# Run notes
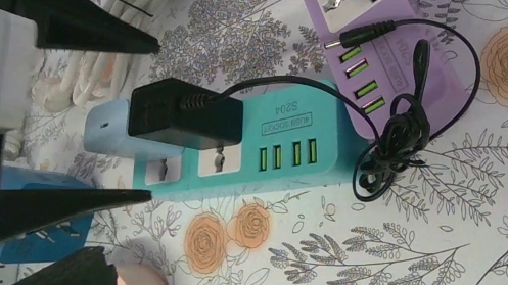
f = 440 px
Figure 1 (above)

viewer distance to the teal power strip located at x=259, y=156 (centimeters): 23.3
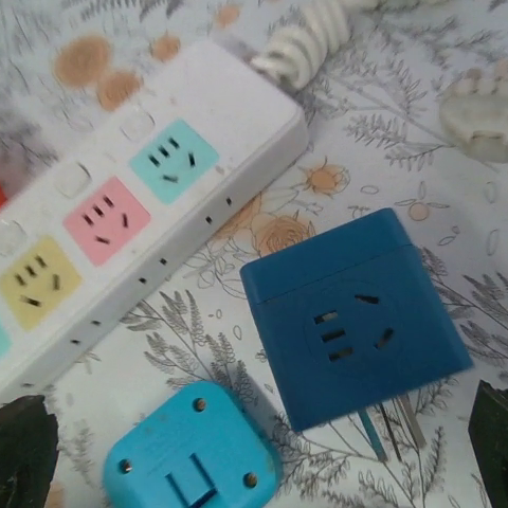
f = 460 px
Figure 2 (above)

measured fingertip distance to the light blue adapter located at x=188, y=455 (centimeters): 10.4
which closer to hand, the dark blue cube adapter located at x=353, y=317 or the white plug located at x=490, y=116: dark blue cube adapter
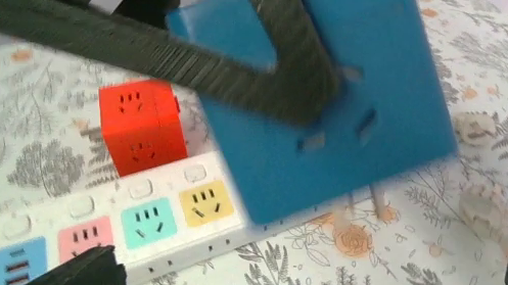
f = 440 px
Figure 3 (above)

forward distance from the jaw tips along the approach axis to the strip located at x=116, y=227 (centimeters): 16.8
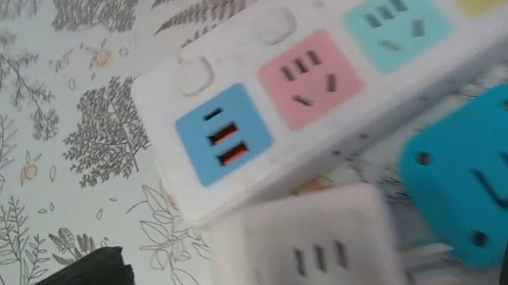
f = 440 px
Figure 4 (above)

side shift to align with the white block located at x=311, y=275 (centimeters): left 0.4
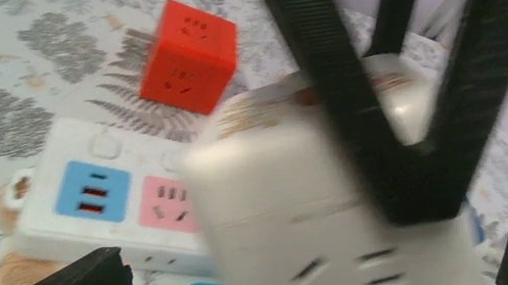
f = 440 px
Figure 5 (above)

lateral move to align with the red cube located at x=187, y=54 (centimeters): left 10.1
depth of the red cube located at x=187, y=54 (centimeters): 31.4
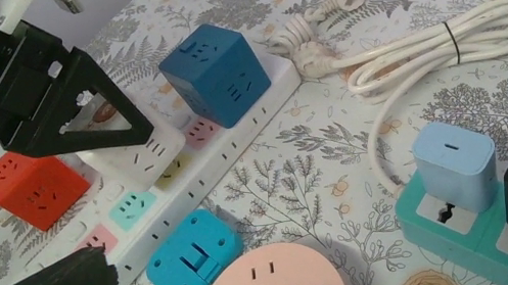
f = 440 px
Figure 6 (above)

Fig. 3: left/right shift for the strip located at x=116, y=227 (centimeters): left 14.7
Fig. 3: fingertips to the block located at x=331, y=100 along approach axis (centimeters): 2.3
